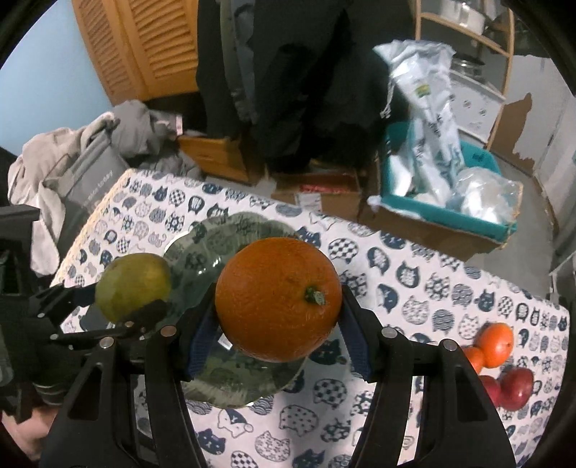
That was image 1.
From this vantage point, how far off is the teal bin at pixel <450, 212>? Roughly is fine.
About 323 millimetres
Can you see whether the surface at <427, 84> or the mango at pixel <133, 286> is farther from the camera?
The surface at <427, 84>
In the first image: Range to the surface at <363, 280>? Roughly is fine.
About 250 millimetres
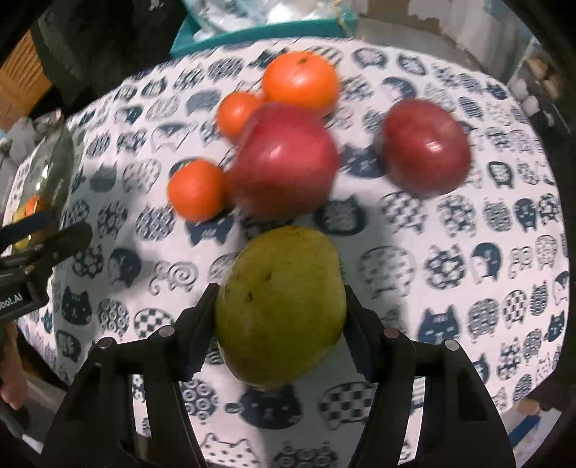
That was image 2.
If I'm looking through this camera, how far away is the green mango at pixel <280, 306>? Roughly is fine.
About 78 millimetres
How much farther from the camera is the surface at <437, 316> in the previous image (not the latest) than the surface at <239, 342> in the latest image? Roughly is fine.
148 millimetres
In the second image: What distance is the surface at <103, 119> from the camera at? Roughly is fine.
About 197 millimetres
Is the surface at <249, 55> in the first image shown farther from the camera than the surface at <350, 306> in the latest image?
Yes
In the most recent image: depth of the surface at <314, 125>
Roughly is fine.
About 112 millimetres
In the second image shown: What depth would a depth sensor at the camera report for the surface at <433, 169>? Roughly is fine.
About 107 millimetres
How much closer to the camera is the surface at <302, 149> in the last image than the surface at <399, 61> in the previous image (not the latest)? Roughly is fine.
139 millimetres
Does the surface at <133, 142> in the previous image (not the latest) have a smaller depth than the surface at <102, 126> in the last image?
No
